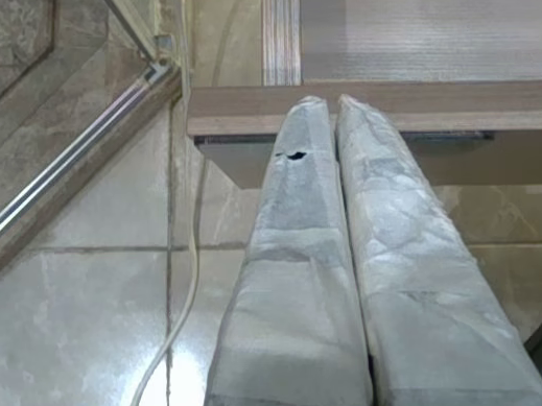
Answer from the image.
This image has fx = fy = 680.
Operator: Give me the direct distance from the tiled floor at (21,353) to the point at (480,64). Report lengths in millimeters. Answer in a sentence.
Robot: The real-world distance between the tiled floor at (21,353) and the point at (480,64) is approximately 473 millimeters.
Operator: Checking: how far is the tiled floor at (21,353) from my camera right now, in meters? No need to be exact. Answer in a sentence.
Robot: The camera is separated from the tiled floor at (21,353) by 0.62 meters.
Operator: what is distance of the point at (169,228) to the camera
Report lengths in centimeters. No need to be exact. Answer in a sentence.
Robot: The point at (169,228) sits 63 centimeters from the camera.
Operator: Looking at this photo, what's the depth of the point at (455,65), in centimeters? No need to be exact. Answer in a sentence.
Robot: Along the camera's viewing axis, the point at (455,65) is 39 centimeters out.
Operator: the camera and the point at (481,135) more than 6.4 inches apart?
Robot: Yes
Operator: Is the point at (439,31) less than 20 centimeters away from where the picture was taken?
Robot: No
